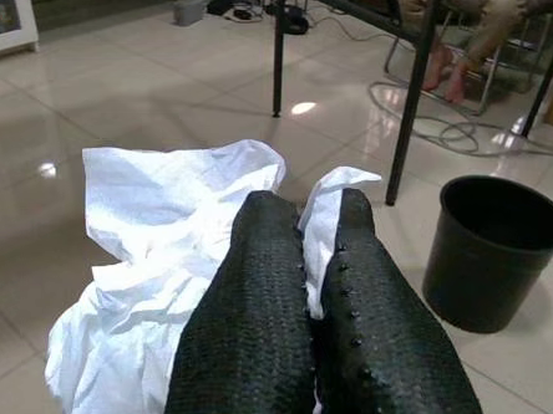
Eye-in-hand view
Q: distance between the point at [8, 354] and the point at [510, 267] in cm? Round it.
Answer:
~93 cm
What's the camera depth reading for the point at [270, 250] in cm? Round it.
Answer:
~7 cm
Distance from the point at [451, 245] to the point at [275, 279] in cm? Round it.
Answer:
~95 cm
Find the distance between the point at [510, 267] and the camera. Answer in cm. Round it.
Answer:
~91 cm
Hey, which is nearer the camera, the point at [451, 245] or the point at [275, 279]?
Answer:
The point at [275, 279]
